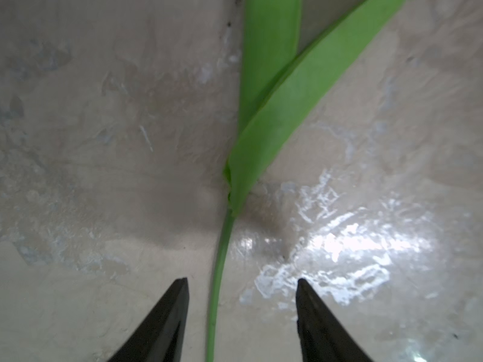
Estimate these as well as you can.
1. What three-part shift, in the hand's frame, reaches the thin green stem?
0.5cm to the left / 2.1cm up / 2.0cm forward
